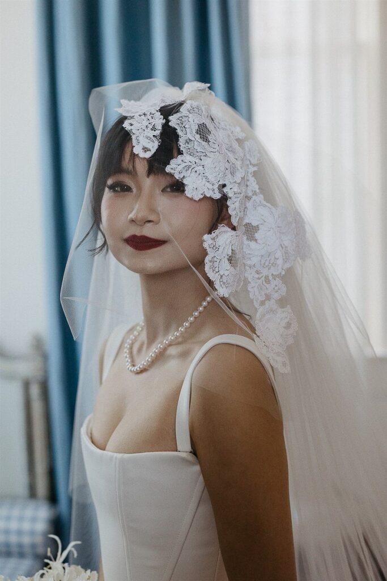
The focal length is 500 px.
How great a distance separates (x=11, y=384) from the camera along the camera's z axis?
1794 millimetres

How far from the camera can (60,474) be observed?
1812 millimetres

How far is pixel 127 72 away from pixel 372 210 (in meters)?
1.14

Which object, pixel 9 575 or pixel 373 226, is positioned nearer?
pixel 9 575

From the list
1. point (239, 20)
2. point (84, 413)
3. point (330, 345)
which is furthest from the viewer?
point (239, 20)

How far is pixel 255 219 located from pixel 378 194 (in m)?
1.35

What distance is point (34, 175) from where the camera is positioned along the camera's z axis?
1.86 m

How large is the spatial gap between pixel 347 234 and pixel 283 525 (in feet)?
4.60

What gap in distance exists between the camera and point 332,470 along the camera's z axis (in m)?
0.86

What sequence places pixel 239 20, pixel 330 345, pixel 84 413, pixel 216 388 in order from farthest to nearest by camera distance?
1. pixel 239 20
2. pixel 84 413
3. pixel 330 345
4. pixel 216 388

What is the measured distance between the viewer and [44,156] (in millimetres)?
1768

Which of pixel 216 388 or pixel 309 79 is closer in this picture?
pixel 216 388

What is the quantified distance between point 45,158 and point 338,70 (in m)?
1.15

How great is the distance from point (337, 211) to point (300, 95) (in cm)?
48

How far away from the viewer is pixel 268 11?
6.28 ft

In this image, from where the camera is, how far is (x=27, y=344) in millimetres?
1842

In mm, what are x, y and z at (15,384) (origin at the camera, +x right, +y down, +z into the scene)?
(-650, 343, 1805)

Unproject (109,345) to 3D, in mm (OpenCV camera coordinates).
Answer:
(-191, 124, 1121)

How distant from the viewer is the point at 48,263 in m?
1.79

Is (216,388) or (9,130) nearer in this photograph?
(216,388)

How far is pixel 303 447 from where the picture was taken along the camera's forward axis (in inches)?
34.2

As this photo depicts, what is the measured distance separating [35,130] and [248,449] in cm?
152

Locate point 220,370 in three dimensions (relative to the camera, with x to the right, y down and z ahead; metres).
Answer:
(0.04, 0.12, 0.77)
